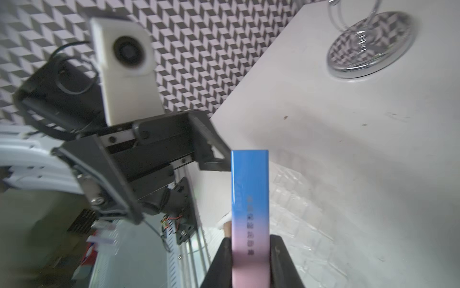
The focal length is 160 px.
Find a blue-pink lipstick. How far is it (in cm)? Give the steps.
Location: (250, 194)
Endpoints: (232, 219), (269, 218)
Apparent size = sqrt((269 - 232)^2 + (219 - 218)^2) = 37 px
True size: about 1.8 cm
Depth = focal length * true size / apparent size = 160 * 1.8 / 37 = 7.8 cm
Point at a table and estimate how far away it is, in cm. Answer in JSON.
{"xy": [348, 149], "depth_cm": 26.4}
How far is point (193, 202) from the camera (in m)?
0.440
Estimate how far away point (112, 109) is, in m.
0.135
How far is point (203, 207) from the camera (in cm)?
41.0
